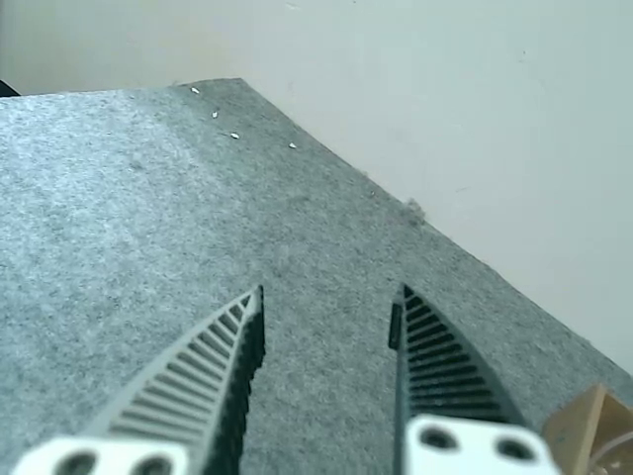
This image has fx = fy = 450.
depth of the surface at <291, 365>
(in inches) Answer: Somewhere near 12.1 inches.
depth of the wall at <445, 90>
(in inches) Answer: Somewhere near 19.1 inches.
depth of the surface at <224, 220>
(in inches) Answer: Somewhere near 15.9 inches.
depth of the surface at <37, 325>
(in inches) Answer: Somewhere near 10.4 inches.
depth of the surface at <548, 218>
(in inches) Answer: Somewhere near 18.2 inches.
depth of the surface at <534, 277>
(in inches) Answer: Somewhere near 19.2 inches.
